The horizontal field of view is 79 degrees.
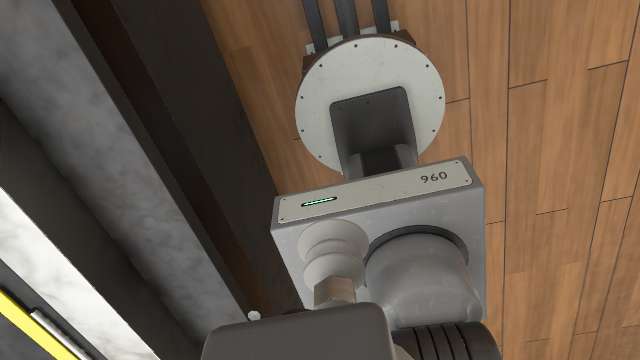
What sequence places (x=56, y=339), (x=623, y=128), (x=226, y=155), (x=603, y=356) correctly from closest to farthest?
(x=56, y=339), (x=226, y=155), (x=623, y=128), (x=603, y=356)

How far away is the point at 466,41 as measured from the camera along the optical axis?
124.7 centimetres

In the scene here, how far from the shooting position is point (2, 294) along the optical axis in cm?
50.5

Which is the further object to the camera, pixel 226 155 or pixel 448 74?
pixel 448 74

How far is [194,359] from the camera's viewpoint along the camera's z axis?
0.713 metres

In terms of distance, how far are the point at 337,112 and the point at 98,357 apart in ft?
2.581

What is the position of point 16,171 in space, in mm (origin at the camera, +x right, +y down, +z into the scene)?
(-346, -10, 440)

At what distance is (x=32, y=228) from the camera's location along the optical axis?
45.2 cm

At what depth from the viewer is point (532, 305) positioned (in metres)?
2.043

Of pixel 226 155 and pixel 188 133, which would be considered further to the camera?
pixel 226 155

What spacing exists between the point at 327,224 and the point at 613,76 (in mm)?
1602

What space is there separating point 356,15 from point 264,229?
72.0 cm

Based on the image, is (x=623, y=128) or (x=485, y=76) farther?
(x=623, y=128)

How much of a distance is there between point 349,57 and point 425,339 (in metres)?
0.783

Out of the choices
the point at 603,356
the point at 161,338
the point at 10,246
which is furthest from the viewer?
the point at 603,356

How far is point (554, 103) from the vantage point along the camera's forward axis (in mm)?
1376

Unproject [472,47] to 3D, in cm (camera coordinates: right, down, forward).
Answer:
(49.7, -43.2, 125.8)

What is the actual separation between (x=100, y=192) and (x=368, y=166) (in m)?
0.729

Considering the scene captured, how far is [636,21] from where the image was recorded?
1.217m

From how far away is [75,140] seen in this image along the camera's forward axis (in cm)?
47.6

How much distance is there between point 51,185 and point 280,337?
535 millimetres

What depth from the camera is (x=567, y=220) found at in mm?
1698

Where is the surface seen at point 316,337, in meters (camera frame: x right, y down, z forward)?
(-0.001, 0.025, 0.060)
